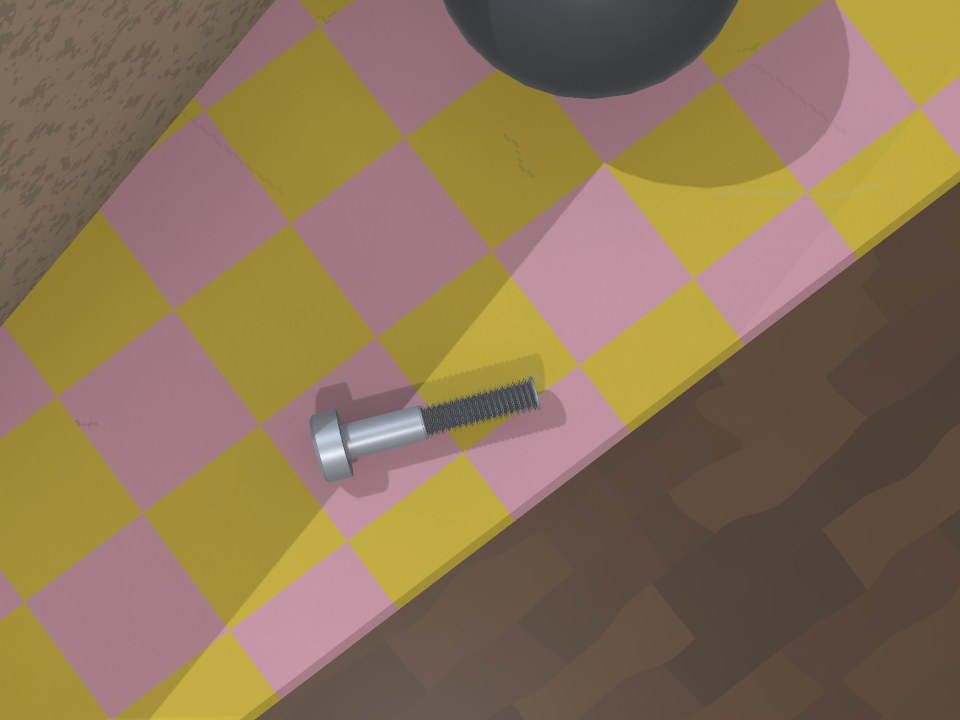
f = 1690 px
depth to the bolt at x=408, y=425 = 36 centimetres
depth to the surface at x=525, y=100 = 38 centimetres
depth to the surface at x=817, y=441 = 101 centimetres
